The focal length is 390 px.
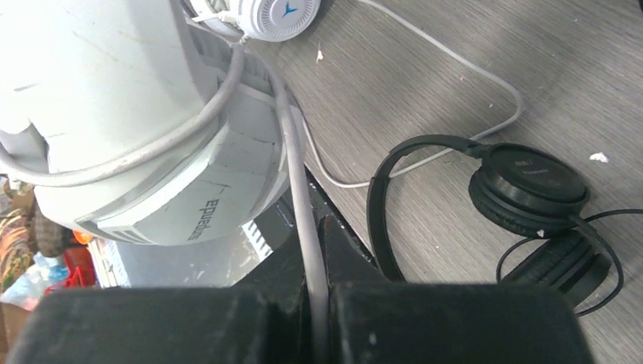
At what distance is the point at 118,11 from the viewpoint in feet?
0.271

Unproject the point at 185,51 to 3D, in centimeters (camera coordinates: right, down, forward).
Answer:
(-3.4, -3.2, 9.4)

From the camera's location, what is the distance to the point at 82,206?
0.384 ft

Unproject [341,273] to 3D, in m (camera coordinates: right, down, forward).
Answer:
(0.004, 0.020, 0.085)

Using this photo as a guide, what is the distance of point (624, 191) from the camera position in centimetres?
24.5

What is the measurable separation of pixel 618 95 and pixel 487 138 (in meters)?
0.087

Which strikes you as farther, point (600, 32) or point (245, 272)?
point (245, 272)

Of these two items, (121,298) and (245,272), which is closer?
(121,298)

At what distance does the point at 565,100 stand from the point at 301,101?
0.263m

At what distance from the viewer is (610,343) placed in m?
0.249

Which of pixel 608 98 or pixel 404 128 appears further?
pixel 404 128

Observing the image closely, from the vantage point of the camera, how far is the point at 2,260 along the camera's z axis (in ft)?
9.271

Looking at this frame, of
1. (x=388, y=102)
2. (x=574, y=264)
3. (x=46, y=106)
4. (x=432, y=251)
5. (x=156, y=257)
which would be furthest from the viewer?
(x=156, y=257)

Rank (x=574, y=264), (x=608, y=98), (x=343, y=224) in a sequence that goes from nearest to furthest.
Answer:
(x=574, y=264) < (x=608, y=98) < (x=343, y=224)

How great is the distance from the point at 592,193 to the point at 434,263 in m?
0.131

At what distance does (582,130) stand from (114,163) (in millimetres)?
284

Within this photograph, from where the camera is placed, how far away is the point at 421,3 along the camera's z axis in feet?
1.115

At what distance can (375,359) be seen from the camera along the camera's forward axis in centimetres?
3.0

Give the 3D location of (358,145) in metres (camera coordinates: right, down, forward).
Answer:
(0.038, -0.037, 0.385)

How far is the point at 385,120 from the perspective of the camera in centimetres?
36.4

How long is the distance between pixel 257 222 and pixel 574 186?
13.53 inches

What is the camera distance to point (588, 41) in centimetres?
25.7

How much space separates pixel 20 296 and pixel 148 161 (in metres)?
3.413
